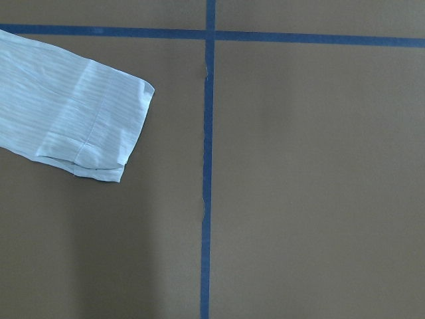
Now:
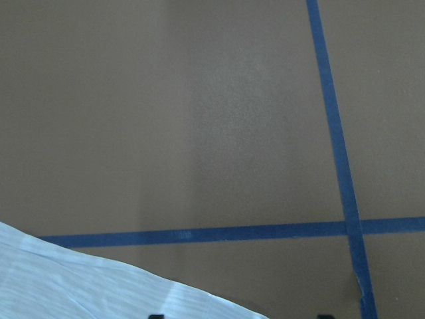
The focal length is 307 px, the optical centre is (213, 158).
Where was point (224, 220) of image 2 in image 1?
[126, 23]
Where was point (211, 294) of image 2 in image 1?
[114, 69]
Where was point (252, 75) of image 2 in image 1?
out of view
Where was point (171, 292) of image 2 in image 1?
[88, 66]
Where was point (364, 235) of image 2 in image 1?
[216, 40]
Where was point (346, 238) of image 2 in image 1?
[204, 41]
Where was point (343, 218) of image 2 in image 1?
[204, 28]
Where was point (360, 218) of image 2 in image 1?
[216, 29]
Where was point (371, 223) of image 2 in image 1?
[221, 33]
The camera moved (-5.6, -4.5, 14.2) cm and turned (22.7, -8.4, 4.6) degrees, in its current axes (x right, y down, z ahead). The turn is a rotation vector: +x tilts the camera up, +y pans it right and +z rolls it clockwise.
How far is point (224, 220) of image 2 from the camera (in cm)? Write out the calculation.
Match in image 1: (126, 23)
Lens distortion: small
With the camera's turn undone = (126, 23) rotated by (-22.7, 8.4, -4.6) degrees = (174, 159)
Parallax in y = 159 - 220 = -61 px
Pixels from centre = 159 - 158 = 1 px
Depth = (focal length × move down - pixels from centre × move ahead) / parallax = (307 × (-4.5) - 1 × 14.2) / (-61) = (-1381.5 - 14.2) / (-61) = -1395.7 / (-61) = 22.9 cm
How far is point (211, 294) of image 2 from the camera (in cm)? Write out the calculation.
Match in image 1: (114, 69)
Lens distortion: small
With the camera's turn undone = (114, 69) rotated by (-22.7, 8.4, -4.6) degrees = (163, 200)
Parallax in y = 200 - 294 = -94 px
Pixels from centre = 200 - 158 = 42 px
Depth = (focal length × move down - pixels from centre × move ahead) / parallax = (307 × (-4.5) - 42 × 14.2) / (-94) = (-1381.5 - 596.4) / (-94) = -1977.9 / (-94) = 21.0 cm
